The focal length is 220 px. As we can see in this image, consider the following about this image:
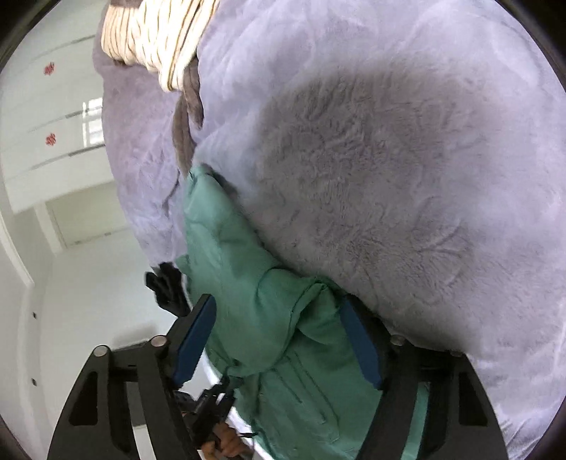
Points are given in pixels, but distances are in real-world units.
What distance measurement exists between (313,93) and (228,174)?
0.391 feet

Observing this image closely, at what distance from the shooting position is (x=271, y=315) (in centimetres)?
12.3

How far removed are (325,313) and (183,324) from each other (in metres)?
0.069

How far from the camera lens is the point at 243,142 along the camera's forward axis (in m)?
0.156

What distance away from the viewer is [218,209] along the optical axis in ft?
0.574

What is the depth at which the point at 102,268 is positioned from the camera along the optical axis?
1.812 meters

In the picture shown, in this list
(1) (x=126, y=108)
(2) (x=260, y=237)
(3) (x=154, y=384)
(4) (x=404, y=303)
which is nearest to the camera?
(3) (x=154, y=384)

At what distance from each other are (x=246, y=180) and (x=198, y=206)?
2.47 inches

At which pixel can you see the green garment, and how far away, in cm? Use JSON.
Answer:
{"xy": [247, 283], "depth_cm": 13.9}

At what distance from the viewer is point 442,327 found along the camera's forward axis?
6.1 centimetres

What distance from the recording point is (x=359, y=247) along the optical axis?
9.2 centimetres

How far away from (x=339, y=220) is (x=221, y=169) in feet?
0.478

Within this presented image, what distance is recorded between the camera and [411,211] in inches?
2.66

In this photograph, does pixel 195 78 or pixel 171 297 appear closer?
pixel 195 78

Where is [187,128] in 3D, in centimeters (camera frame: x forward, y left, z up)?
(27.0, 13.3, 16.1)

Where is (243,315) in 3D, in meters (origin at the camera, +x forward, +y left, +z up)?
(0.151, 0.026, -0.056)

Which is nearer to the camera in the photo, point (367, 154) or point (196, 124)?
point (367, 154)

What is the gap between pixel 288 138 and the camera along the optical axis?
0.113 m
